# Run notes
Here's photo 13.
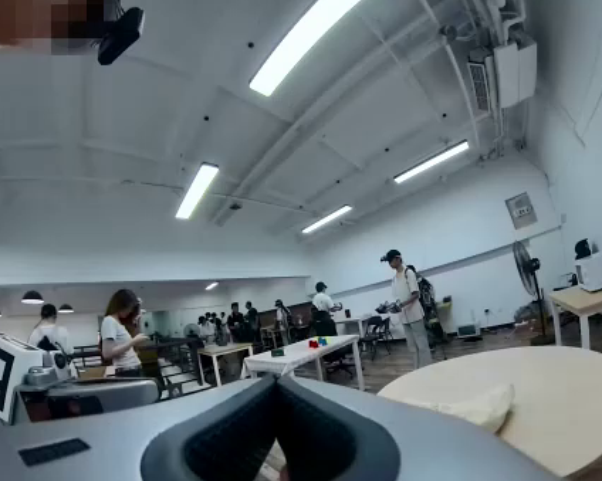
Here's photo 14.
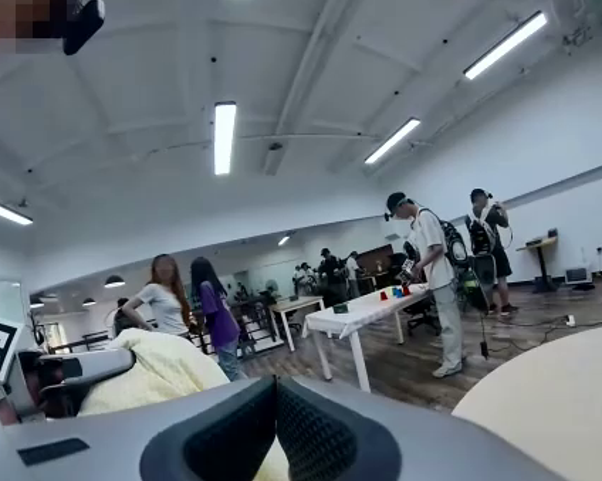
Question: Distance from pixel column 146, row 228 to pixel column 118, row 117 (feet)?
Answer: 7.3

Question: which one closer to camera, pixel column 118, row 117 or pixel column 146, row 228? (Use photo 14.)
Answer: pixel column 118, row 117

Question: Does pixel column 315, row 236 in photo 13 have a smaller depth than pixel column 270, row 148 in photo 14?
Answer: Nope.

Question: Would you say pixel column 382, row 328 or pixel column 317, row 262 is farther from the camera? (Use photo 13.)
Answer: pixel column 317, row 262

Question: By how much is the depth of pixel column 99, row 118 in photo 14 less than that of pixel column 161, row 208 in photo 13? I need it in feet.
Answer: 6.7

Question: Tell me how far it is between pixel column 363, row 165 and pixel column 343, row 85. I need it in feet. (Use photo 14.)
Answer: 9.4

